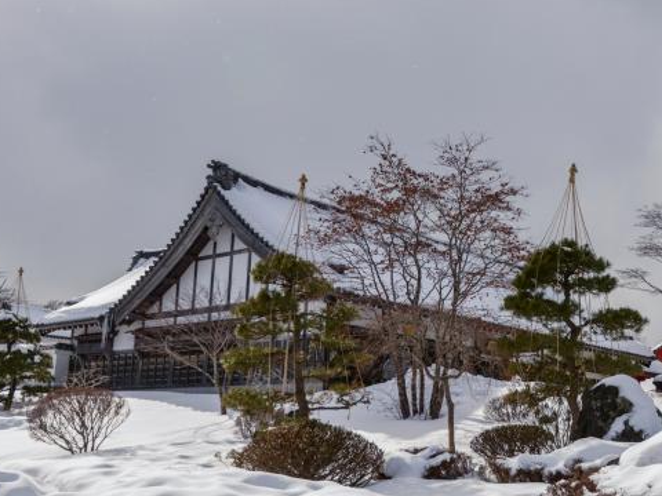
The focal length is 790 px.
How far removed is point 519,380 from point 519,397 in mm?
1480

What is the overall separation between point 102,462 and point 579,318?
8.72 meters

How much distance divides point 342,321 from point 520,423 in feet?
11.9

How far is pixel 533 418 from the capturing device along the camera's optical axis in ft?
48.4

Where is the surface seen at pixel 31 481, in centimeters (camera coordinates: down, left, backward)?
(253, 321, -899)

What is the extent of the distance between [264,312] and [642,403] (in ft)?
21.5

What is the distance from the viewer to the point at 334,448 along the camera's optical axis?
9.86 m

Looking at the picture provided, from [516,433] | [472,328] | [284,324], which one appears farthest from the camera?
[472,328]

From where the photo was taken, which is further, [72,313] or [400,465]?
[72,313]

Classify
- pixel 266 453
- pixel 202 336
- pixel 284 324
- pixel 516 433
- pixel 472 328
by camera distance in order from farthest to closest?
pixel 202 336
pixel 472 328
pixel 284 324
pixel 516 433
pixel 266 453

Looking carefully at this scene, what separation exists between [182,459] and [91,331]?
18209 millimetres

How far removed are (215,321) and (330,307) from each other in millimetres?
10135

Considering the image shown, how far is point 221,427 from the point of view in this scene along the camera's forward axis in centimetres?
1688

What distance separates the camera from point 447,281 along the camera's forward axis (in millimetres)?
18932

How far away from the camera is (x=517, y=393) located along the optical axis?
1401cm

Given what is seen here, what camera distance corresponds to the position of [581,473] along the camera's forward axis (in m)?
8.85

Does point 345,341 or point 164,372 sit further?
point 164,372

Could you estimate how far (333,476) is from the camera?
32.6 ft

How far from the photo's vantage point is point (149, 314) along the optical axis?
2724 cm

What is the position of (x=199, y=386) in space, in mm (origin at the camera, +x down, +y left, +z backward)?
(4247, 3959, -24790)

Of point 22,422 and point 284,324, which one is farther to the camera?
point 22,422

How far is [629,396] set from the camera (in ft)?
41.2

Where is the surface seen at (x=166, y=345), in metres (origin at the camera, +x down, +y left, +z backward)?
(2.96, 4.92, -24.73)
